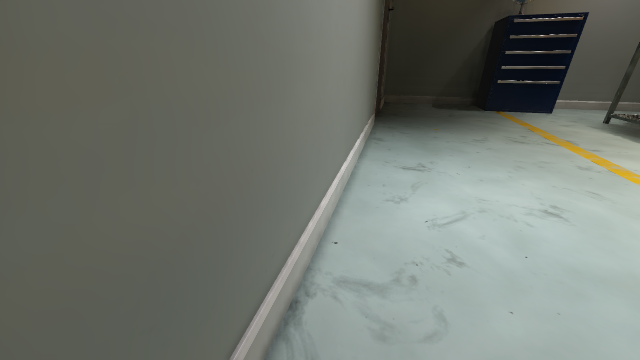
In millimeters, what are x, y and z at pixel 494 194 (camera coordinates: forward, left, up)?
(1079, -741, -62)

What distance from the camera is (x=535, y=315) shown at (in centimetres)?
55.8

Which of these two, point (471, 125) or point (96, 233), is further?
point (471, 125)

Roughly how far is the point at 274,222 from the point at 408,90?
365.4 centimetres

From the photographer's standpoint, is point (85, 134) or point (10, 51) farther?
point (85, 134)

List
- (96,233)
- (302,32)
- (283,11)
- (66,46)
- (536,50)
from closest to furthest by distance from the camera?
(66,46), (96,233), (283,11), (302,32), (536,50)

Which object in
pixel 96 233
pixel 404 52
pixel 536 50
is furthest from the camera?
pixel 404 52

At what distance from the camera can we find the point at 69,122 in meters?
0.16

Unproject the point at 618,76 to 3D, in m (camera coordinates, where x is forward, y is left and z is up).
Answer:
(2.932, -3.443, 1.194)

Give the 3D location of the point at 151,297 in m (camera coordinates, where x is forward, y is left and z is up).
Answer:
(0.234, 0.155, -0.108)

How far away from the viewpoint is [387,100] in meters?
3.72

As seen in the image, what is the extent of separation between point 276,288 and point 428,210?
0.68 metres

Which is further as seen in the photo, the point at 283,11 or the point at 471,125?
the point at 471,125

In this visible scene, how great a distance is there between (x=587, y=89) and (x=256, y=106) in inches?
172.04

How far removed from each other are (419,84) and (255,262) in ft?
12.29

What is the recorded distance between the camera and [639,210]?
96.1cm

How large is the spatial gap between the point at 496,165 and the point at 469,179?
310 mm

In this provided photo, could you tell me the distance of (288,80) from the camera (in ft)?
1.53

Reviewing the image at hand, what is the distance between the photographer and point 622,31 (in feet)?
9.12

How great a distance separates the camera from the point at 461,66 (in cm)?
331.5

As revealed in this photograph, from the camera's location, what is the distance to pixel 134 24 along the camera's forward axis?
191 mm

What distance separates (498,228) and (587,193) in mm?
602

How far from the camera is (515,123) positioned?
7.838ft
